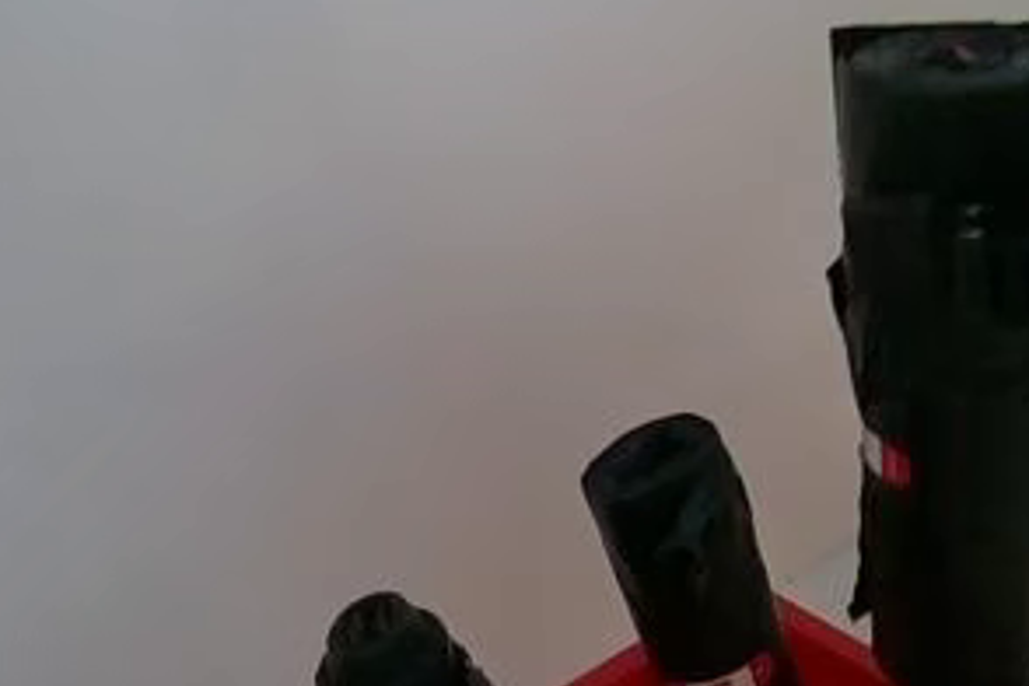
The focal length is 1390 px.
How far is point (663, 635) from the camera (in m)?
0.409
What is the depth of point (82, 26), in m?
0.456
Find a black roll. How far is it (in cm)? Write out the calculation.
Pixel: (666, 491)
Edges: (662, 678), (779, 633)
Apparent size = √((779 - 662)² + (678 - 633)²) = 125 px
Real size ≈ 3.8 cm
Distance = focal length · real size / apparent size = 1390 · 3.8 / 125 = 42.3 cm
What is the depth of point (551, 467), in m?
0.570
